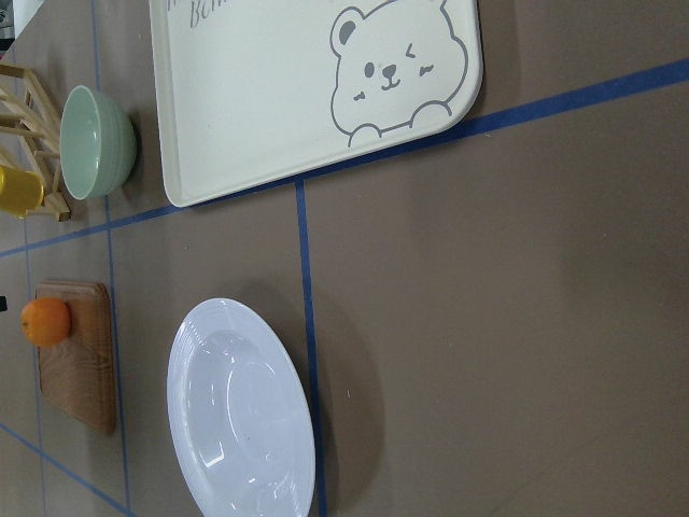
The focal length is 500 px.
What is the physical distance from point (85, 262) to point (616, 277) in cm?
72.9

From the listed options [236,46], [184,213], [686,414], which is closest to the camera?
[686,414]

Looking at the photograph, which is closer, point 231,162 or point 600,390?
point 600,390

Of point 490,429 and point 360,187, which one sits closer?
point 490,429

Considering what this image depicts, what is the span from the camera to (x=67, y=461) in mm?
859

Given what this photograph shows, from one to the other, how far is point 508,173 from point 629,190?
64 mm

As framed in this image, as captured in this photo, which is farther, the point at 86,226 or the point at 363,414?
the point at 86,226

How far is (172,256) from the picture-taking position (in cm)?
56.5

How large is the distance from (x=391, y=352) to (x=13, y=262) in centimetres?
99.4

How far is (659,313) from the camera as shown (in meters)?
0.240

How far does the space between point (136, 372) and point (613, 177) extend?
602 millimetres

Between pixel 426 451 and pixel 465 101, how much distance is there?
0.229 meters

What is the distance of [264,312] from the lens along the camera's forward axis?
0.454 m

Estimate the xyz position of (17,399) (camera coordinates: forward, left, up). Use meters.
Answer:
(1.066, 0.705, -0.307)

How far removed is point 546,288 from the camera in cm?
27.7

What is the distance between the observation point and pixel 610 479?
0.259m

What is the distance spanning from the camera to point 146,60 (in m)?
0.585

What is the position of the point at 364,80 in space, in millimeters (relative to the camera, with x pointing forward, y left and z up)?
(355, -14, 126)

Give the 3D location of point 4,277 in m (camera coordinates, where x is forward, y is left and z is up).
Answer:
(1.087, 0.746, -0.045)

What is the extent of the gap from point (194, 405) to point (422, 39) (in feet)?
1.293

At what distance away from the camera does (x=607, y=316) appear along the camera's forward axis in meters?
0.256

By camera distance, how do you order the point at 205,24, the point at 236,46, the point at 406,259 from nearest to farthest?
the point at 406,259 → the point at 236,46 → the point at 205,24

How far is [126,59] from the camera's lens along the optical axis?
623 mm
